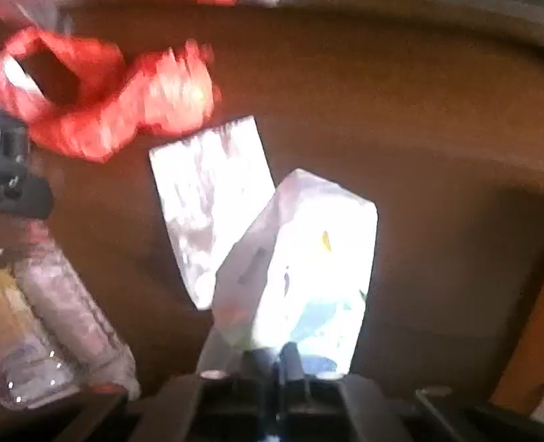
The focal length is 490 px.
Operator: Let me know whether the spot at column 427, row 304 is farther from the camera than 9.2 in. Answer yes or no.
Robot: Yes.
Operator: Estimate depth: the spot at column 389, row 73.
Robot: 14.4 in.
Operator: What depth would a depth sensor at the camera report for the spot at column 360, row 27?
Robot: 14.7 in.
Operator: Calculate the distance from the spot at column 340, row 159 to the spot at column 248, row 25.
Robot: 5.3 in.
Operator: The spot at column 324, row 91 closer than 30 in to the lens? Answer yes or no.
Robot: Yes.
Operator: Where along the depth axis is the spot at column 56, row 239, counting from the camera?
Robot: 14.4 in.
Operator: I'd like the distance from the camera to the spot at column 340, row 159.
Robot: 14.2 in.
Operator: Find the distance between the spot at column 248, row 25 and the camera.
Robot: 15.0 in.
